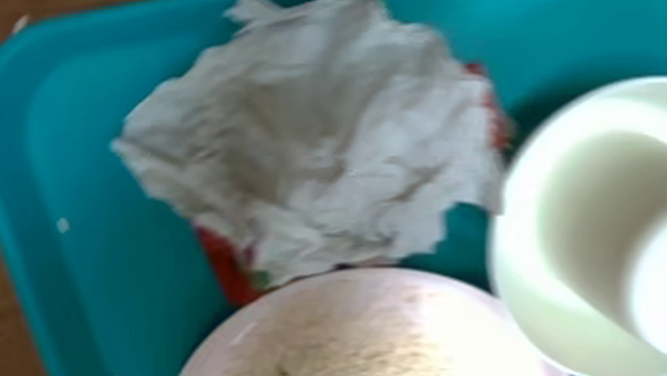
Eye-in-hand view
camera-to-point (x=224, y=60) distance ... 0.24 m
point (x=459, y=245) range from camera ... 0.27 m
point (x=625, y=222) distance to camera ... 0.19 m
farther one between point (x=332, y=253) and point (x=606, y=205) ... Point (x=332, y=253)
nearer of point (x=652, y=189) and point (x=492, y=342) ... Point (x=652, y=189)
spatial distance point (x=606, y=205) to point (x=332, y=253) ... 0.10 m
